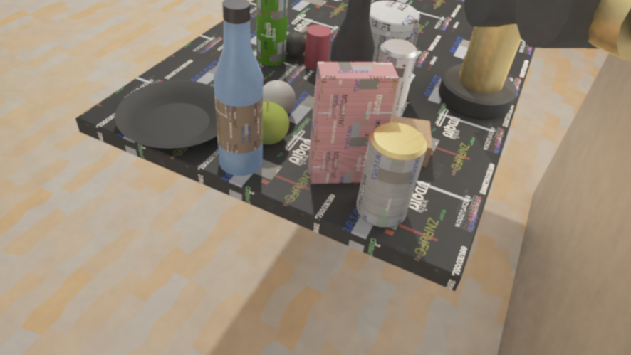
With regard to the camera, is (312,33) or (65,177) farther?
(65,177)

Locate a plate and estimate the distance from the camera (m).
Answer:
(169,114), 0.755 m

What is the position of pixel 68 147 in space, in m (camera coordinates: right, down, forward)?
(-0.830, -0.100, 1.654)

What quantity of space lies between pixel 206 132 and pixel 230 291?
2.243ft

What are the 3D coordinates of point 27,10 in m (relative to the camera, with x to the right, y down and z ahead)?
(-1.359, -0.789, 2.326)

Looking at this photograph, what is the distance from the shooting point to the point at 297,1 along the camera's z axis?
109.7cm

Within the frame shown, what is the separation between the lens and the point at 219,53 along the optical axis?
2.983 feet

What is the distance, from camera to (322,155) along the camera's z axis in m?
0.641

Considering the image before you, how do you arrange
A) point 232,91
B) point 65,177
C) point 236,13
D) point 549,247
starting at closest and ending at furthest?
point 236,13, point 232,91, point 549,247, point 65,177

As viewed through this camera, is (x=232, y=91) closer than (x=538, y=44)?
No

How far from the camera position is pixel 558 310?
2.837 ft

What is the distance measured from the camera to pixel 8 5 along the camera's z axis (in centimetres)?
234.7

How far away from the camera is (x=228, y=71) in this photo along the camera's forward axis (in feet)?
1.883

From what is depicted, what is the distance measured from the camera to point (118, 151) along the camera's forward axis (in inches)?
65.31

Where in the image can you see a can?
(390, 173)

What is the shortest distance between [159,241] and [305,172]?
84.9 cm

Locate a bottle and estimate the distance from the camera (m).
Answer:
[238,94], 0.585 m

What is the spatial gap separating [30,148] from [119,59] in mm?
608

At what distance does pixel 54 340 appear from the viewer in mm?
1163

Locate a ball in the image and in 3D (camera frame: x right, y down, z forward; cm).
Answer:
(295, 44), at (-3.6, -24.0, 89.0)

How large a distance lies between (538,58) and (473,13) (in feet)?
6.113
